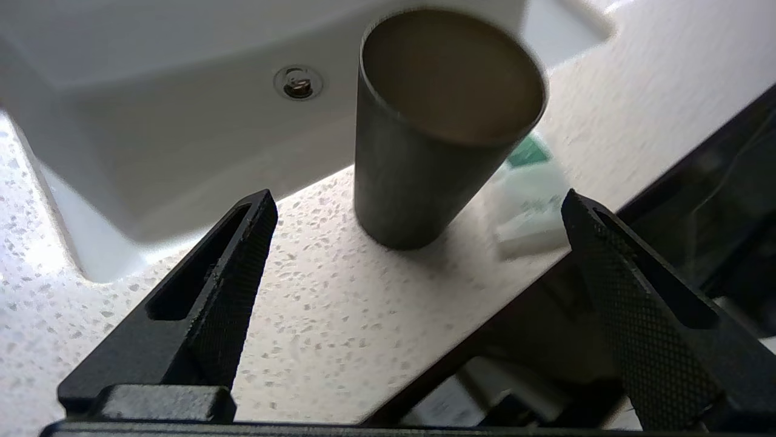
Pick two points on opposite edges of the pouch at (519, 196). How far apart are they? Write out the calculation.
Actual size ≈ 5.7 cm
Edge pixels: (485, 203), (571, 187)
Size in the image = √((571 − 485)² + (203 − 187)²) = 87 px
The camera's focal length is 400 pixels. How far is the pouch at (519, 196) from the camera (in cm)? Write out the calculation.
Depth = focal length × actual size ÷ size in the image = 400 × 5.7 ÷ 87 = 26.2 cm
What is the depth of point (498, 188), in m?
0.25
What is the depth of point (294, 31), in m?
0.49
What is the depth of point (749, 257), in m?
0.43
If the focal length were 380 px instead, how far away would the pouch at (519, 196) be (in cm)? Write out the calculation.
Depth = focal length × actual size ÷ size in the image = 380 × 5.7 ÷ 87 = 24.9 cm
